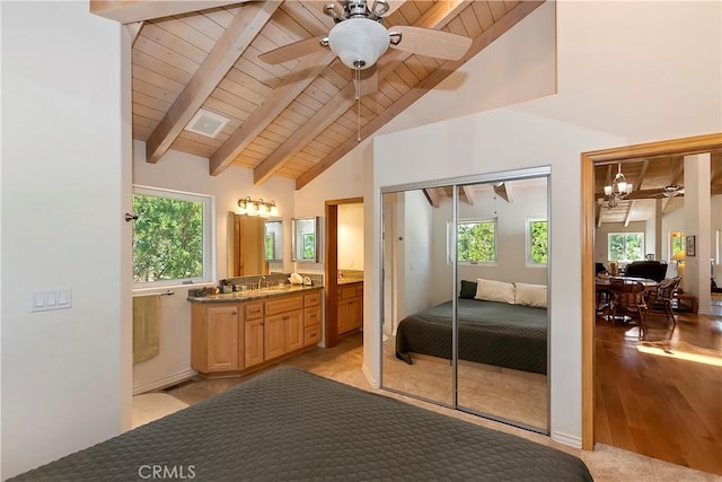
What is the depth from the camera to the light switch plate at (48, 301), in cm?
174.9
